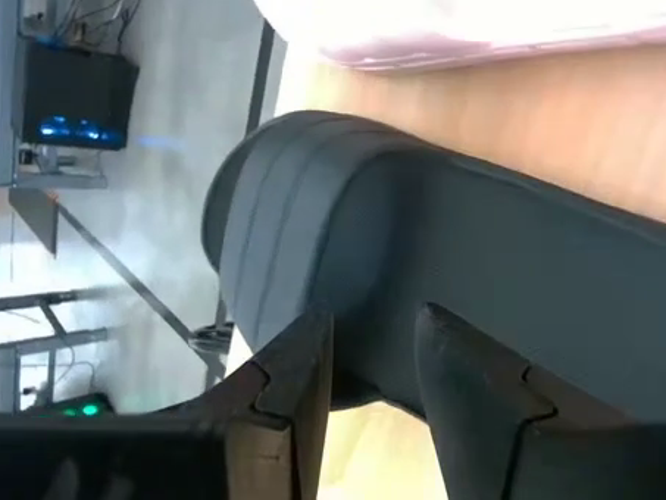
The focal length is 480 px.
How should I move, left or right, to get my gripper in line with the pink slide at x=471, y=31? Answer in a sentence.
Relative to the gripper, the pink slide at x=471, y=31 is on the right.
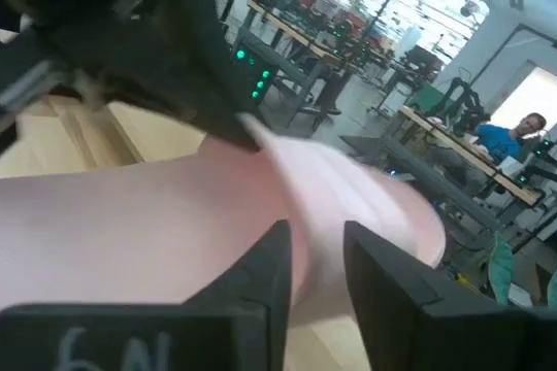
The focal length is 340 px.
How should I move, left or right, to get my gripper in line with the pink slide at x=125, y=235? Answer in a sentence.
Relative to the gripper, the pink slide at x=125, y=235 is on the left.
